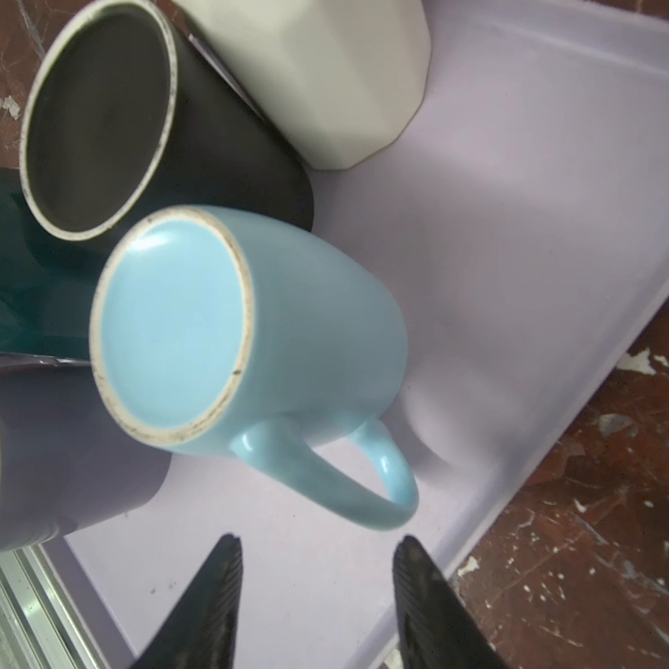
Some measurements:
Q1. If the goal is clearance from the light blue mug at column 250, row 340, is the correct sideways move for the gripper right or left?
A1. right

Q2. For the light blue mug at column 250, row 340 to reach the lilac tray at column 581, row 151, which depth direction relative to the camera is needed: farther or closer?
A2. farther

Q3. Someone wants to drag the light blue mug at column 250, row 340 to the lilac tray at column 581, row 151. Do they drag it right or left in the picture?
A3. right

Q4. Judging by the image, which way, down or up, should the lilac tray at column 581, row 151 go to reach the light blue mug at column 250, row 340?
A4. down

